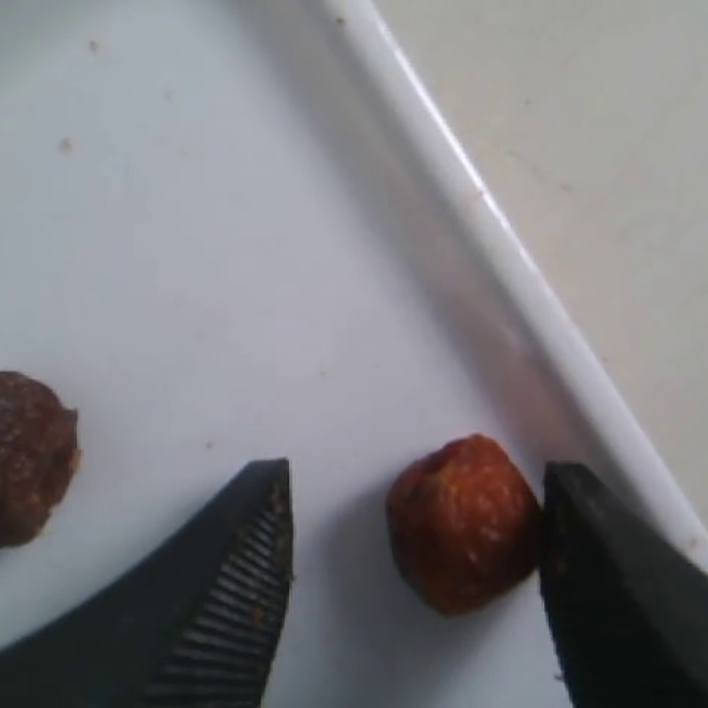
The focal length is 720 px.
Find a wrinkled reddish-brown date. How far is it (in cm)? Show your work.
Position in the image: (465, 515)
Edge pixels: (422, 459), (502, 592)
Size in pixels = √((502 − 422)² + (592 − 459)²) = 155 px
Physical size ≈ 2.3 cm
Depth = focal length × physical size / size in pixels = 720 × 2.3 / 155 = 10.7 cm
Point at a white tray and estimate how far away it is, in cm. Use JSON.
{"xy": [221, 221], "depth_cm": 12.3}
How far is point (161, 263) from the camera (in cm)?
12.4
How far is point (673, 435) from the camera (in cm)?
13.0
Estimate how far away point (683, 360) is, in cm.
12.9
